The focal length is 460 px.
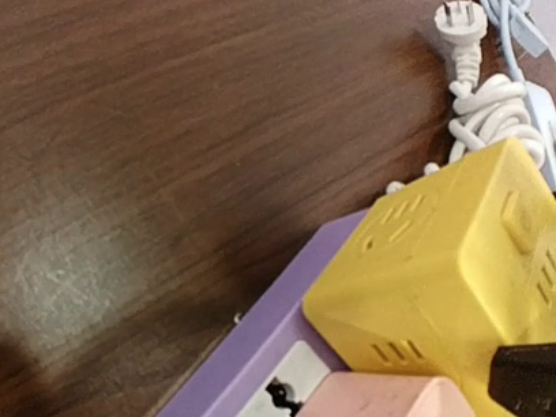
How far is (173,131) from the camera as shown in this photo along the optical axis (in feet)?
0.541

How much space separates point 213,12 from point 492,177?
142mm

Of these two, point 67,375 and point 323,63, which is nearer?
point 67,375

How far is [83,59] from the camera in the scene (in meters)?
0.154

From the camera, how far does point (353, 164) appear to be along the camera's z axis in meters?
0.207

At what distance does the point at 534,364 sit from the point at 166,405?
107 mm

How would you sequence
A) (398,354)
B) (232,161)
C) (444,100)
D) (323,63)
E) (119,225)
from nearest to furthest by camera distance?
(398,354) → (119,225) → (232,161) → (323,63) → (444,100)

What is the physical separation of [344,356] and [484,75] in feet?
0.855

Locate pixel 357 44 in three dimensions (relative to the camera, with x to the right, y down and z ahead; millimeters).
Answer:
(44, -89, 236)

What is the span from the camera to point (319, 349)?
13.4 centimetres

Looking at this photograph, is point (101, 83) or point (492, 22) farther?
point (492, 22)

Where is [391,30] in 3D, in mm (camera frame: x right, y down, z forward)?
(69, -107, 257)

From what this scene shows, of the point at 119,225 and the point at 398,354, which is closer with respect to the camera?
the point at 398,354

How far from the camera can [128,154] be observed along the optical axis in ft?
0.503

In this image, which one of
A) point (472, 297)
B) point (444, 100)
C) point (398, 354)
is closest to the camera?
point (472, 297)

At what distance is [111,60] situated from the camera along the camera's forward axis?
0.160 metres

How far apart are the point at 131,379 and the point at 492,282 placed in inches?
4.26

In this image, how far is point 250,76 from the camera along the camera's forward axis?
190 millimetres

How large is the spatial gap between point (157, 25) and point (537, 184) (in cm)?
15.1

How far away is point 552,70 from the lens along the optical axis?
401mm

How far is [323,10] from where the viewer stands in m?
0.230

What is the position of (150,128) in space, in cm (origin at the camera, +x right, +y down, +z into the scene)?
(-4.6, -2.9, 16.0)
